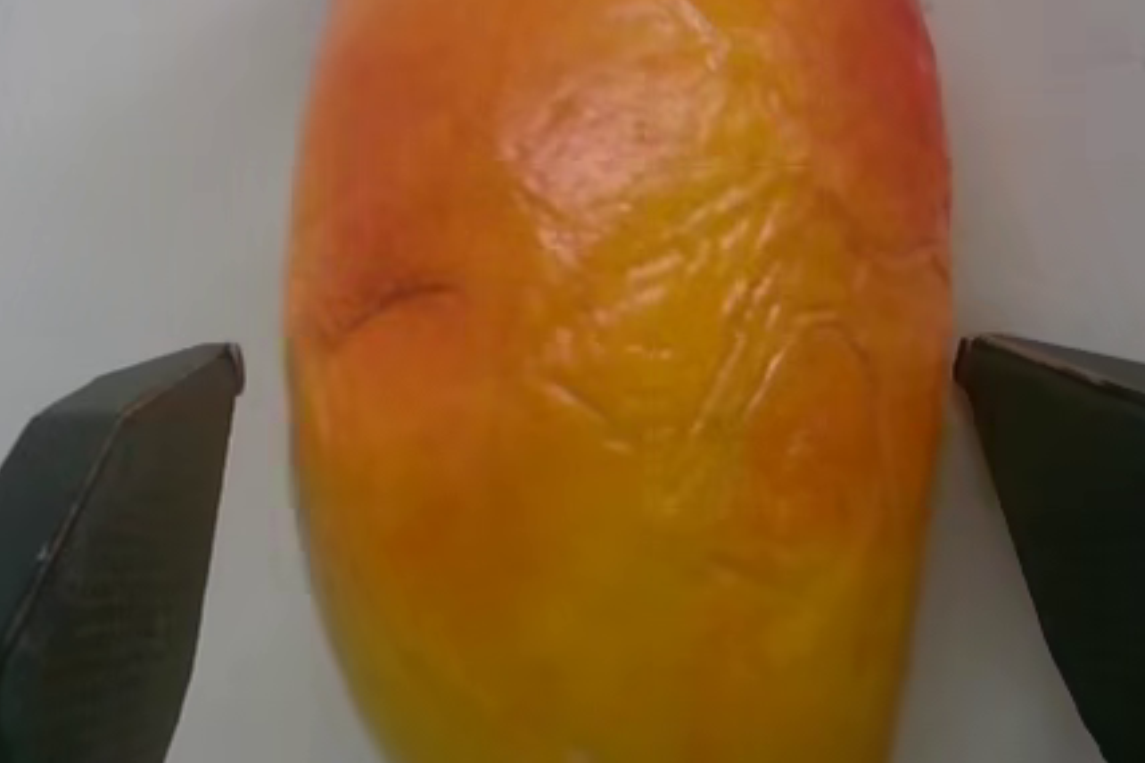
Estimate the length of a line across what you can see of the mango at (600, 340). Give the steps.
True span: about 5.2 cm
Opposite edges: (287, 340), (948, 340)
Span in the image = 948 - 287 = 661 px
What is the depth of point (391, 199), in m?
0.080
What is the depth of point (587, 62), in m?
0.075
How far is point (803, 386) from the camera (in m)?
0.069
